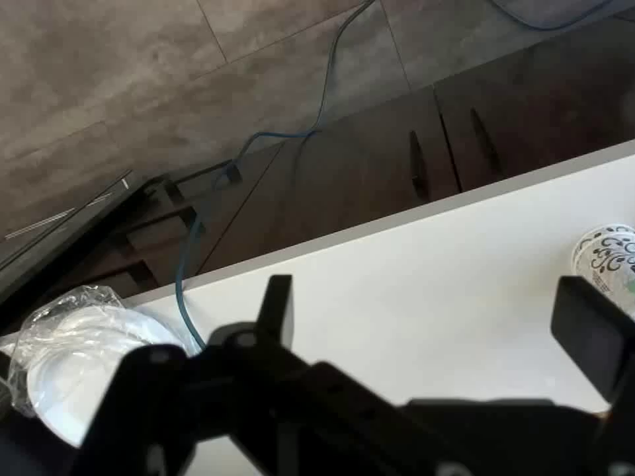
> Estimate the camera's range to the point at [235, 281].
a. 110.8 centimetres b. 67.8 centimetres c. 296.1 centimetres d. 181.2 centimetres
b
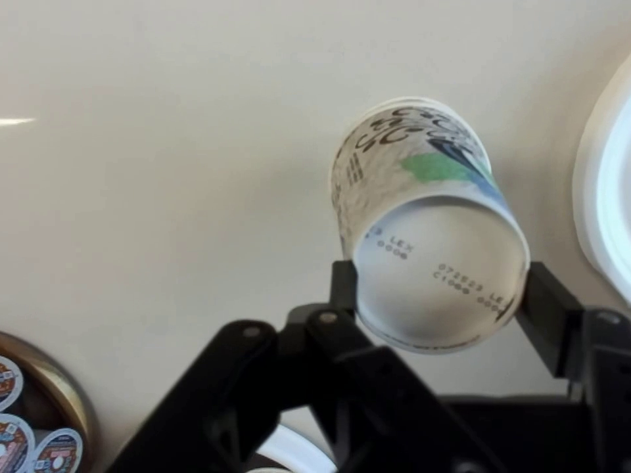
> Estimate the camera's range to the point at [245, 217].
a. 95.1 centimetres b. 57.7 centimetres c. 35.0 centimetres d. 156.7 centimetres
c
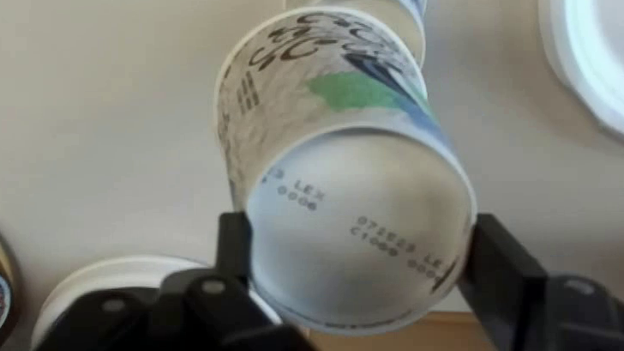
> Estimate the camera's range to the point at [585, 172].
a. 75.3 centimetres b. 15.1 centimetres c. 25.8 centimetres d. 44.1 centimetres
d
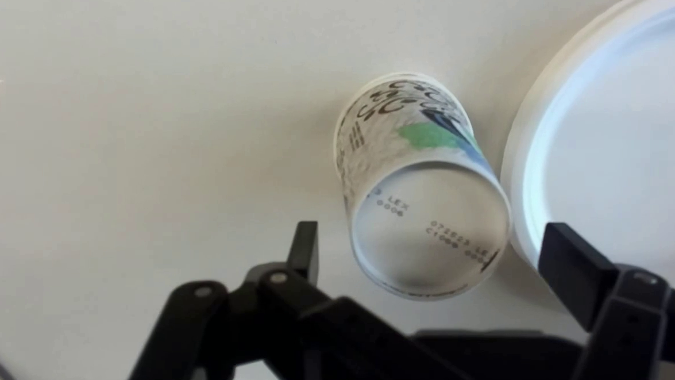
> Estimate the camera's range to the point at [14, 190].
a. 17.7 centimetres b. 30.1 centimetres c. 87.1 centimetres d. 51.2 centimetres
b
